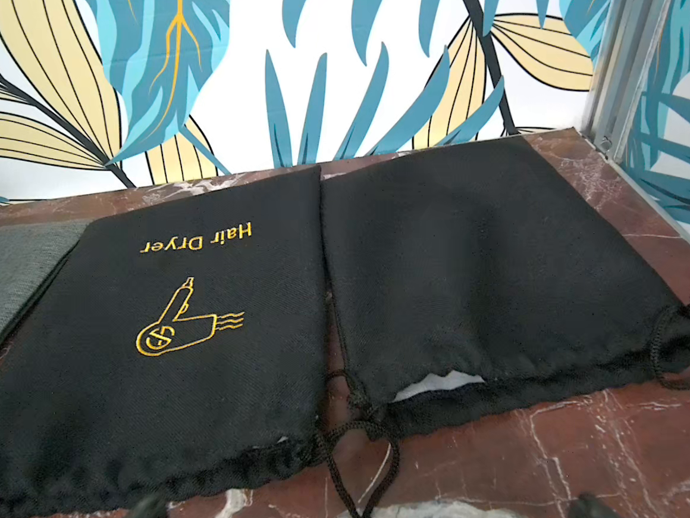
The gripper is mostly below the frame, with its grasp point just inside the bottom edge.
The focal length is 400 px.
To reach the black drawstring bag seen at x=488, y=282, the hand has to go right.
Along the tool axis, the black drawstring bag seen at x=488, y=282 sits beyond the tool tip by 16 cm.
